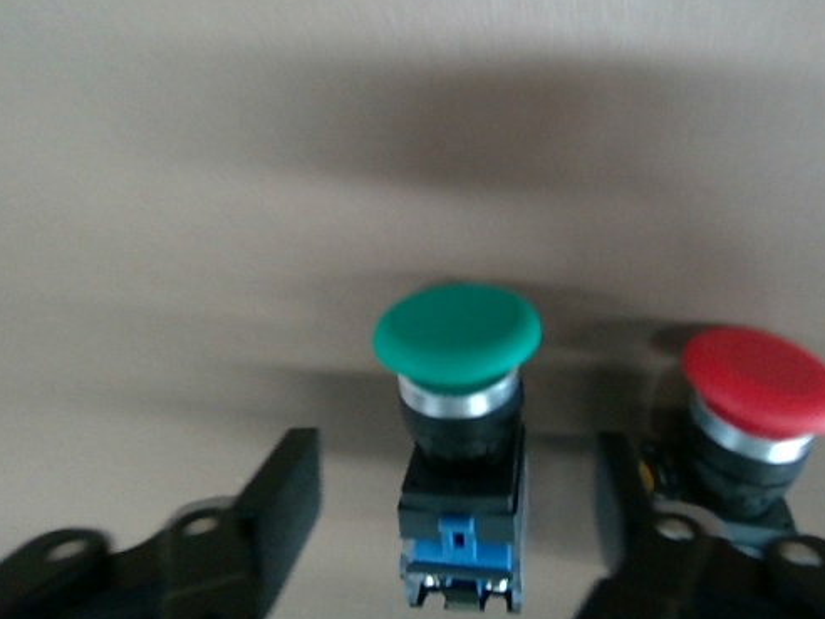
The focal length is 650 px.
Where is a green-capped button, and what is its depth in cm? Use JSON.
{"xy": [453, 339], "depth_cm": 14.7}
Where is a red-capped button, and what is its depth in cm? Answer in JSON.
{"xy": [758, 381], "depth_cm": 15.2}
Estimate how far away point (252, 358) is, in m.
0.185
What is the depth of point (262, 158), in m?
0.168
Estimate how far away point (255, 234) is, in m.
0.174
